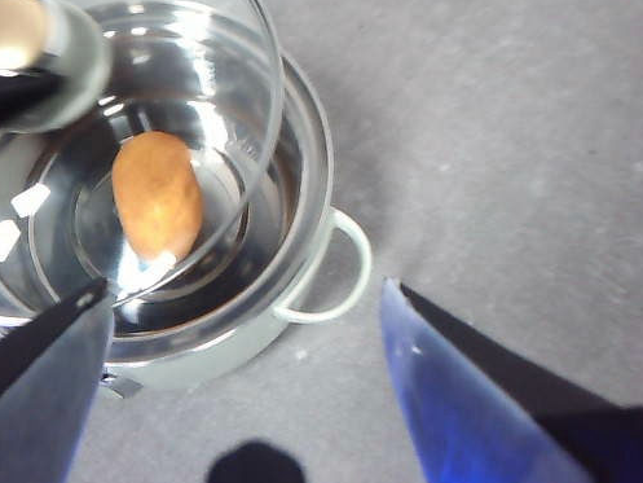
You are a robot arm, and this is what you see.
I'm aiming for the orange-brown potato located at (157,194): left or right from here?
left
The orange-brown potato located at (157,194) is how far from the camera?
0.37 m
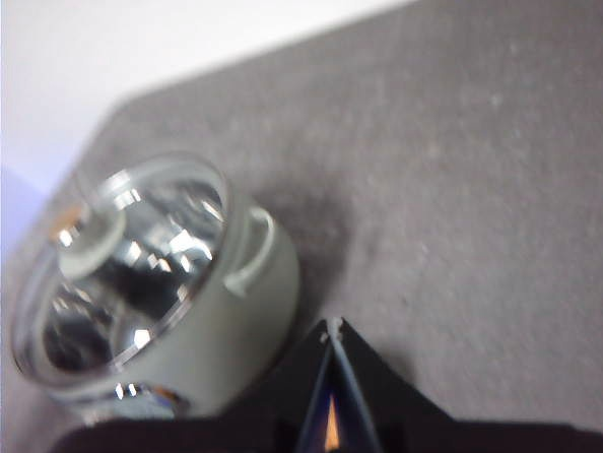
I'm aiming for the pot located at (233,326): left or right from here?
left
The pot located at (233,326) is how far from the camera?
0.37 m
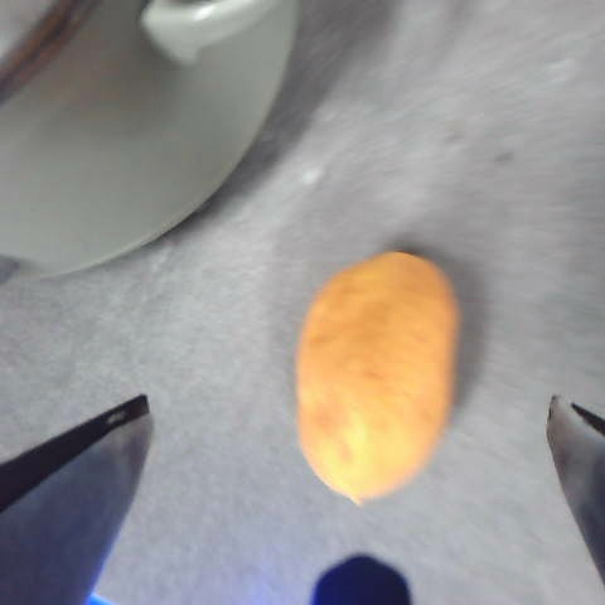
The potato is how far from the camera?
0.20 m
